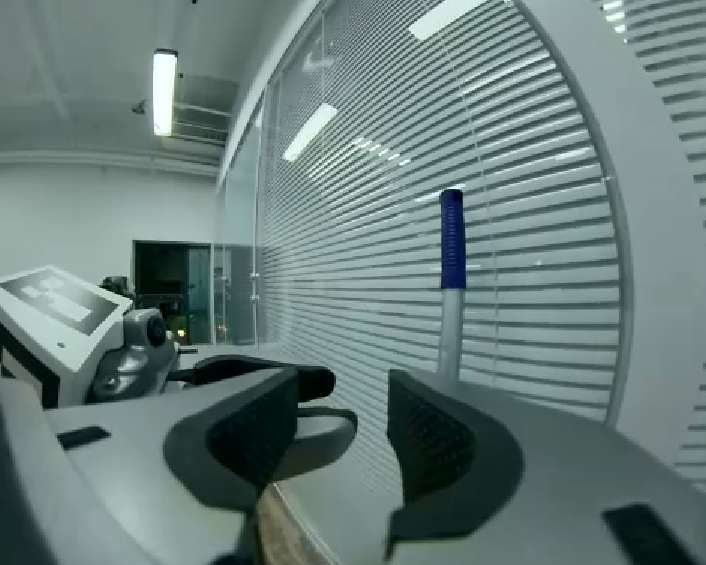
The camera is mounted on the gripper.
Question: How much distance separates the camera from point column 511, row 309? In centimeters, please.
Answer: 25.3

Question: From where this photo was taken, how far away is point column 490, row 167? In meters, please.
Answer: 0.257

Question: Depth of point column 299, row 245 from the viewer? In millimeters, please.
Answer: 728

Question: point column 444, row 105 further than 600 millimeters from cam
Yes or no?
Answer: no

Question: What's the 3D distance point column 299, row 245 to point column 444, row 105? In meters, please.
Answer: 0.572

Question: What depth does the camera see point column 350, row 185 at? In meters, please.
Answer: 0.502

